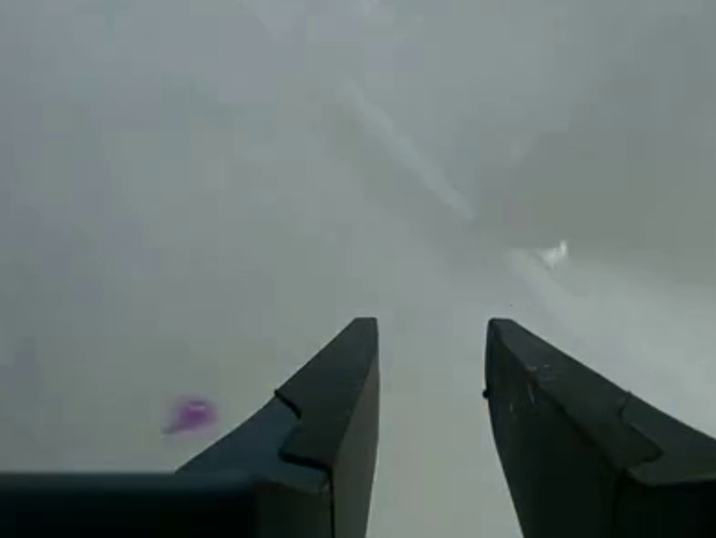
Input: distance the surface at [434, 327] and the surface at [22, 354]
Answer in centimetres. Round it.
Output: About 24 centimetres apart.
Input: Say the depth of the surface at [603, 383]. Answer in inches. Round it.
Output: About 3 inches.
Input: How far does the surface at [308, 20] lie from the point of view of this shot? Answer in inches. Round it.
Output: 9 inches from the camera.
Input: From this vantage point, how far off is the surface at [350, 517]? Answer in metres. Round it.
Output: About 0.07 metres.
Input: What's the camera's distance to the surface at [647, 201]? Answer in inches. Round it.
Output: Close to 8 inches.
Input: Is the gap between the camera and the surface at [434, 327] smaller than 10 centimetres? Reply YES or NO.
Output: NO
